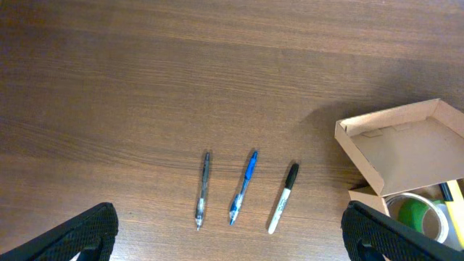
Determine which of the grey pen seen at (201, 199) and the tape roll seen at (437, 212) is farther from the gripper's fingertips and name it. The tape roll.
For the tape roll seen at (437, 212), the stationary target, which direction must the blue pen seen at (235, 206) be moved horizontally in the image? Right.
